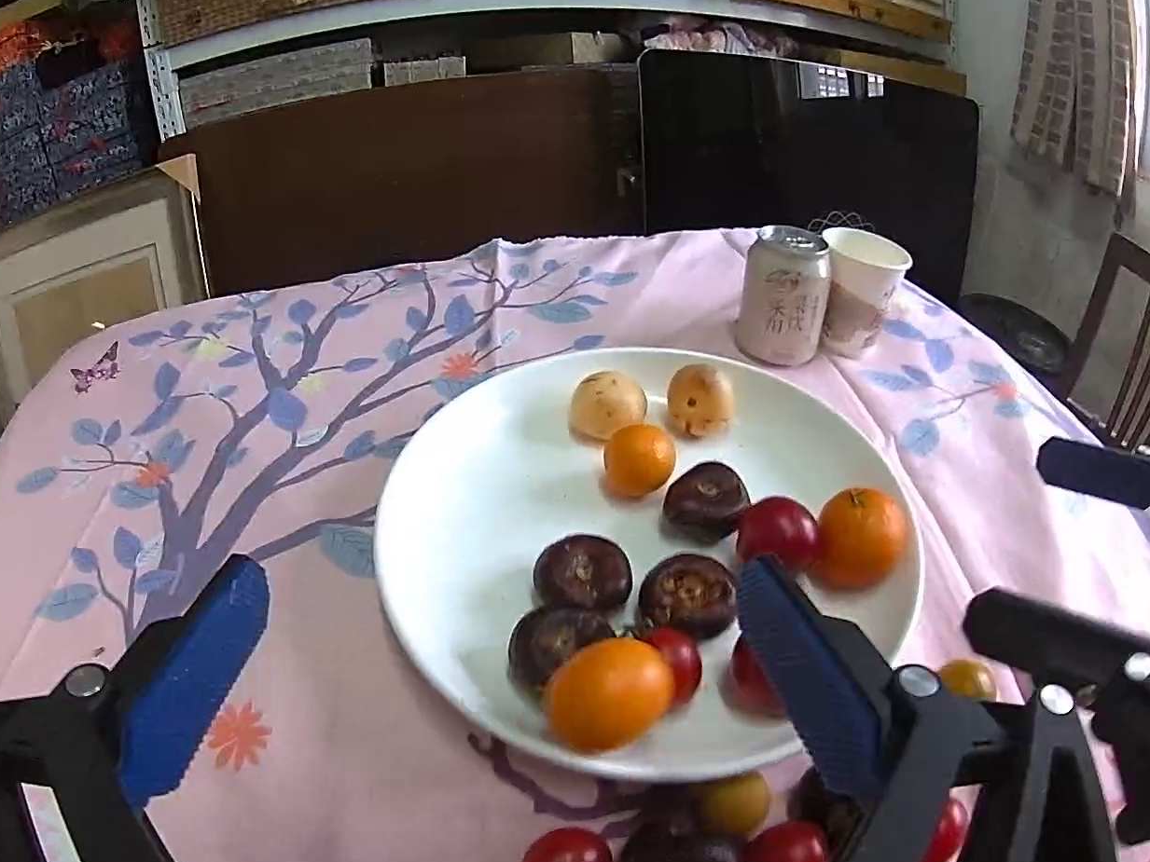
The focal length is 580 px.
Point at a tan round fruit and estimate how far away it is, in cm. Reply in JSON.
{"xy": [604, 399], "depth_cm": 31.0}
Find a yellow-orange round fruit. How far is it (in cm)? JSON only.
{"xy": [615, 685], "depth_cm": 15.9}
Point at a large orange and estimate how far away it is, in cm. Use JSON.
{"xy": [864, 526], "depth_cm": 21.0}
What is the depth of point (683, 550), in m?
0.259
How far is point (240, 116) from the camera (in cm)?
92.3
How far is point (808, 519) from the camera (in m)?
0.221
